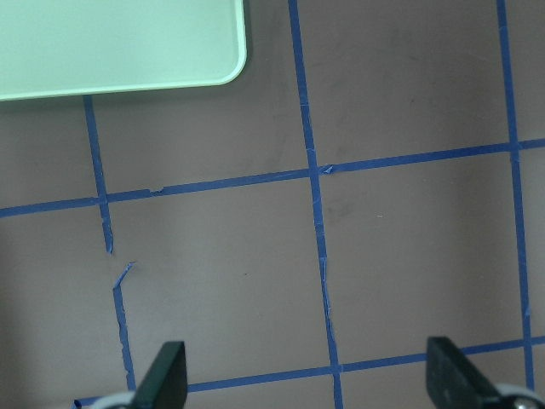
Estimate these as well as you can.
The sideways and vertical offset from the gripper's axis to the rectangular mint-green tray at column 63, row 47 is 10 inches left and 8 inches up.
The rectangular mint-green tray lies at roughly 17 inches from the camera.
